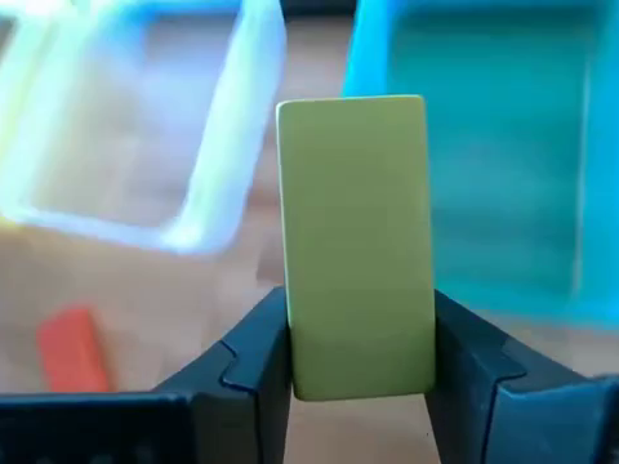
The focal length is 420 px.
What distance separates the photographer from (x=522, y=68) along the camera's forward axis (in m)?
0.247

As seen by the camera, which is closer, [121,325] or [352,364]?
[352,364]

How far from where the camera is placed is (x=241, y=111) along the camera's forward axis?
23.9 cm

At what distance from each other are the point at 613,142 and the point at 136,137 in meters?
0.302

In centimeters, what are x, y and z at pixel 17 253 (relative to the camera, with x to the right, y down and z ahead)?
(-21.9, 1.6, 31.1)

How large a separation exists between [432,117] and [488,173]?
48 millimetres

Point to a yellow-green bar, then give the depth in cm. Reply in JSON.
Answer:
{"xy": [356, 232], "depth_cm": 8.2}

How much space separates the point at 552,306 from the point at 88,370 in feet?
0.865

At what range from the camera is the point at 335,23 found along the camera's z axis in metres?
0.295

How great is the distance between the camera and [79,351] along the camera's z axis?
255 millimetres

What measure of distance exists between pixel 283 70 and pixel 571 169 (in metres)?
0.194

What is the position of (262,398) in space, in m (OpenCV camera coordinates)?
(-0.008, 0.027, 0.067)

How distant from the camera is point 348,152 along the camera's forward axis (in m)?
0.082

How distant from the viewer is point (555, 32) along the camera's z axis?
243mm

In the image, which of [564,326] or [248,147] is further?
[248,147]

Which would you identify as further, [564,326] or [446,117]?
[446,117]

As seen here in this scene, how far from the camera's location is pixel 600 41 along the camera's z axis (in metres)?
0.231

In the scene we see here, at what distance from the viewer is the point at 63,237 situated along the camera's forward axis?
0.999ft
